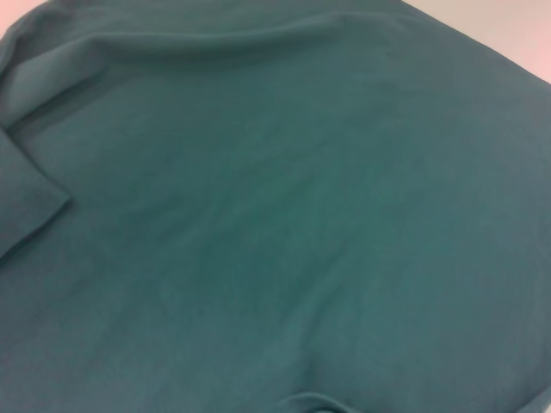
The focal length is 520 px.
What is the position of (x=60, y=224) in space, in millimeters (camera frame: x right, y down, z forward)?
(-134, 10, 321)

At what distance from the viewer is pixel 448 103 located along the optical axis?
48.7 cm

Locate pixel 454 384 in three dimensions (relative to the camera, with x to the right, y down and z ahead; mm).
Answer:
(103, 105, 312)

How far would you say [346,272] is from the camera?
0.34 meters

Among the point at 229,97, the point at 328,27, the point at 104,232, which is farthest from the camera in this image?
the point at 328,27

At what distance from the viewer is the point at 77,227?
0.32m

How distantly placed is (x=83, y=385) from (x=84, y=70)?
25.1 centimetres

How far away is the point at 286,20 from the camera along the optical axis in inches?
20.69

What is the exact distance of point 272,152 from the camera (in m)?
0.40

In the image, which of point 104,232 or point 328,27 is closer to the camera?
point 104,232

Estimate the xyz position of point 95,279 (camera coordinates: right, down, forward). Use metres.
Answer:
(-0.107, 0.041, 0.304)

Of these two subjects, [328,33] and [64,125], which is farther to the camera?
[328,33]

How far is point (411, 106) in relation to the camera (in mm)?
473

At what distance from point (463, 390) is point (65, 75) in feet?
1.17

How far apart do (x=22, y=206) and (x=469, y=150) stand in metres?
0.35

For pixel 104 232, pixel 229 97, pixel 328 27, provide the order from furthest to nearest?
pixel 328 27, pixel 229 97, pixel 104 232

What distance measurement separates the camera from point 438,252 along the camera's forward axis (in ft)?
1.22

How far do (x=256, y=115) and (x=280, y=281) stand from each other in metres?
0.15

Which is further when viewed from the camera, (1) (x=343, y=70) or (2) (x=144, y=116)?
(1) (x=343, y=70)

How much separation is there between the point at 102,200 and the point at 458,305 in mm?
243

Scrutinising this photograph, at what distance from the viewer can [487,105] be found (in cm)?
49.8

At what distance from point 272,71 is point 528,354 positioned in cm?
29.9

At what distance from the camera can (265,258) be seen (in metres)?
0.34
